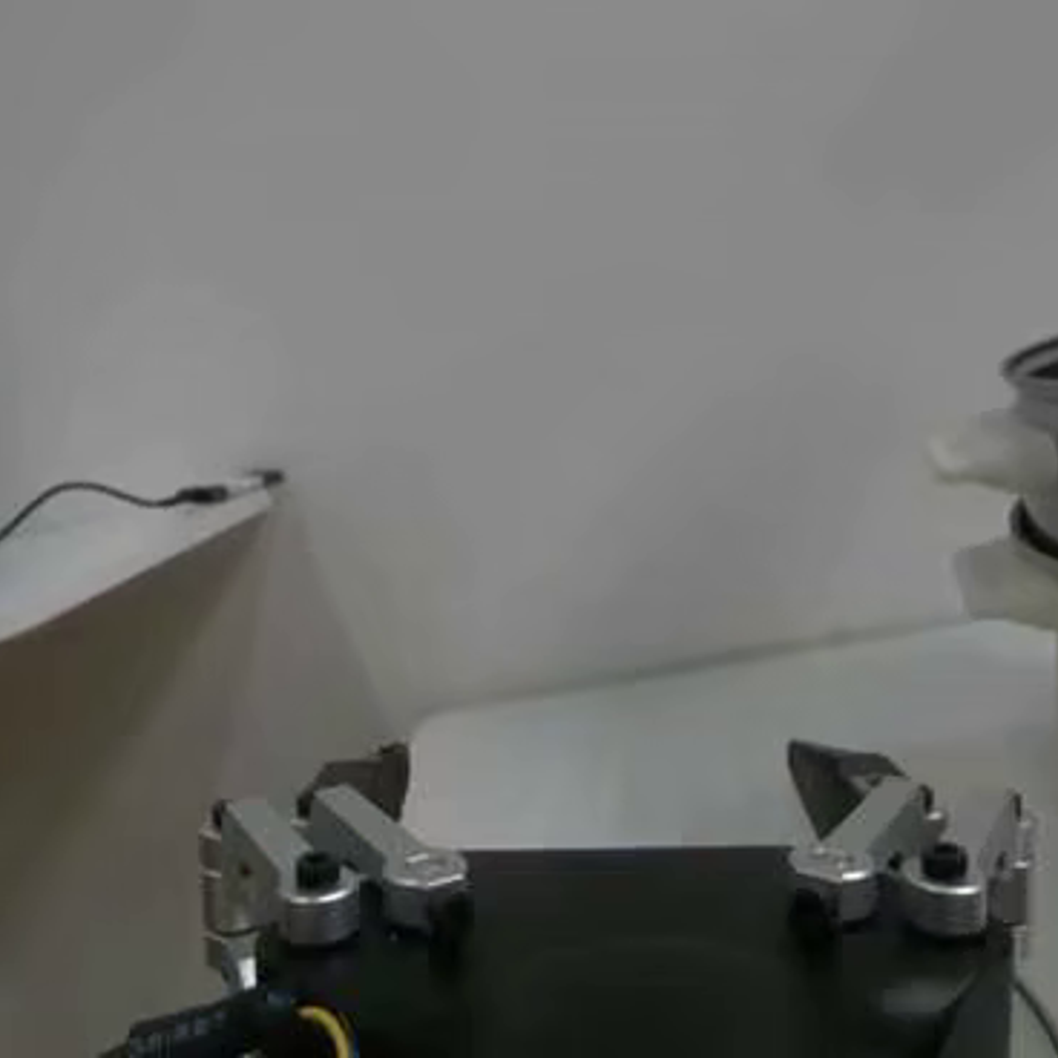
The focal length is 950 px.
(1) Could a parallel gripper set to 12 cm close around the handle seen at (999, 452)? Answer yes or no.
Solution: Yes
